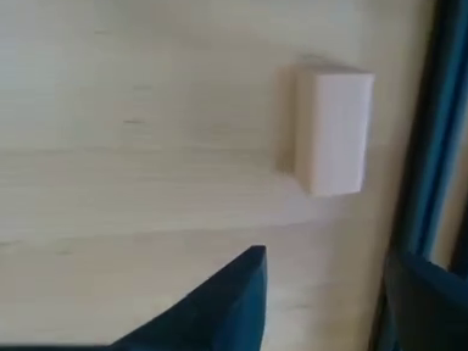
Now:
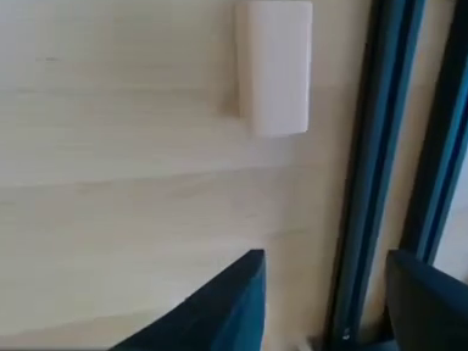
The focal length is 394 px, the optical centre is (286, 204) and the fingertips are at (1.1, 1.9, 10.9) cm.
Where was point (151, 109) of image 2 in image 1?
[214, 166]
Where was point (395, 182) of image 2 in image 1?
[440, 236]
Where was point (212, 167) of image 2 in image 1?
[265, 221]
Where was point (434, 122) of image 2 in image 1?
out of view
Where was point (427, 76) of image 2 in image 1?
out of view
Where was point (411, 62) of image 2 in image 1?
[462, 126]
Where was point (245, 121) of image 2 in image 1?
[300, 179]
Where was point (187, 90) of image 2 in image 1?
[247, 150]
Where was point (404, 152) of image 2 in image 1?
[450, 206]
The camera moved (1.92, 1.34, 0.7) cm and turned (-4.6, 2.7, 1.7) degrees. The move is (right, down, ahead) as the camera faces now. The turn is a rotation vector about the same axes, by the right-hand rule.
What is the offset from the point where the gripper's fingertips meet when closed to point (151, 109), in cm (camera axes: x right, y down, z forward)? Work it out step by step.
In image 1: (214, 166)
Lens distortion: small
Corrected for the turn = (214, 166) rotated by (4.6, -2.7, -1.7) degrees = (192, 136)
Shift in x = 192 − 151 = 41 px
Pixels from centre = 192 − 286 = -94 px
Depth = (focal length × move right − pixels from centre × move ahead) / shift = (394 × 1.92 − (-94) × 0.7) / 41 = (756.48 − (-65.8)) / 41 = 822.28 / 41 = 20.1 cm
Right of the camera = (x − centre x) × depth / focal length = (151 − 286) × 20.1 / 394 = -6.9 cm
Down from the camera = (y − centre y) × depth / focal length = (109 − 204) × 20.1 / 394 = -4.8 cm
Offset = (right, down, depth) − fingertips = (-6.9, -4.8, 20.1) − (1.1, 1.9, 10.9) = (-8.0, -6.7, 9.2) cm
Would the fingertips close on that exact spot? no
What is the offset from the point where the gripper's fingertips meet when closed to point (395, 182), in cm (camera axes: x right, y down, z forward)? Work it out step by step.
In image 1: (440, 236)
Lens distortion: small
Corrected for the turn = (440, 236) rotated by (4.6, -2.7, -1.7) degrees = (419, 200)
Shift in x = 419 − 395 = 24 px
Pixels from centre = 419 − 286 = 133 px
Depth = (focal length × move right − pixels from centre × move ahead) / shift = (394 × 1.92 − 133 × 0.7) / 24 = (756.48 − 93.1) / 24 = 663.38 / 24 = 27.6 cm
Right of the camera = (x − centre x) × depth / focal length = (395 − 286) × 27.6 / 394 = 7.6 cm
Down from the camera = (y − centre y) × depth / focal length = (182 − 204) × 27.6 / 394 = -1.5 cm
Offset = (right, down, depth) − fingertips = (7.6, -1.5, 27.6) − (1.1, 1.9, 10.9) = (6.5, -3.4, 16.7) cm
Would the fingertips close on that exact spot? no
